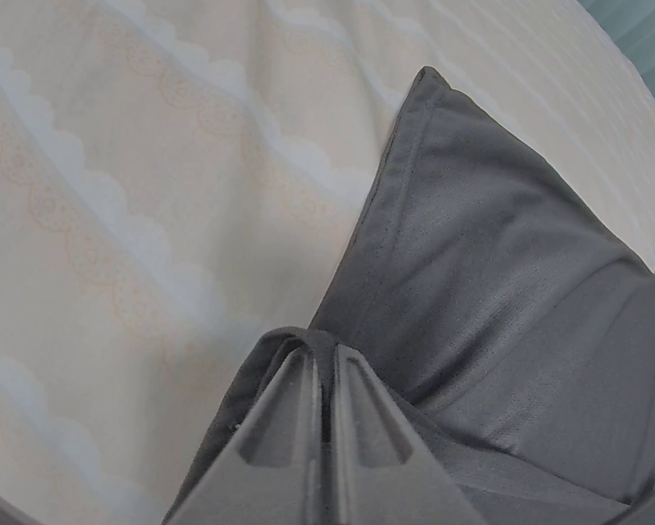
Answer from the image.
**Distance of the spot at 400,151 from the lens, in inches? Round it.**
5 inches

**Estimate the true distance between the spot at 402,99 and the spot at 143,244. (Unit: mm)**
157 millimetres

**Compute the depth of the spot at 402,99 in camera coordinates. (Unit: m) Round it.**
0.15 metres

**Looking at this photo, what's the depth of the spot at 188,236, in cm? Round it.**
11 centimetres

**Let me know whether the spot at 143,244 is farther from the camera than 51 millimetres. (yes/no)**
yes

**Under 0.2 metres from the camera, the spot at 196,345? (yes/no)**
yes

